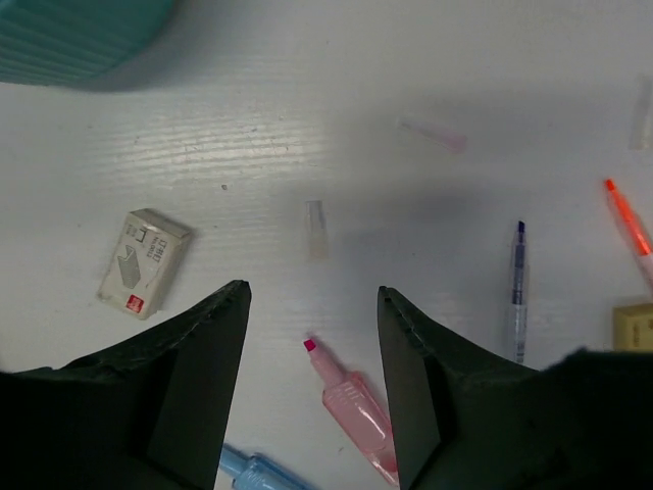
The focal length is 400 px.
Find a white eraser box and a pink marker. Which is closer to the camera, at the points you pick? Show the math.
White eraser box: pixel (144, 263), depth ~ 21.4 cm
Pink marker: pixel (352, 404), depth ~ 23.6 cm
Comparison: 21.4 < 23.6
Closer: white eraser box
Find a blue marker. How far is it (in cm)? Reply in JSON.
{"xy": [255, 472], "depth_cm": 25.1}
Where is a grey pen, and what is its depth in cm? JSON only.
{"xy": [517, 296], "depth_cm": 22.2}
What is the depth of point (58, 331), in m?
0.243
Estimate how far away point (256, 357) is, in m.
0.241
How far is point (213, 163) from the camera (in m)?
0.214
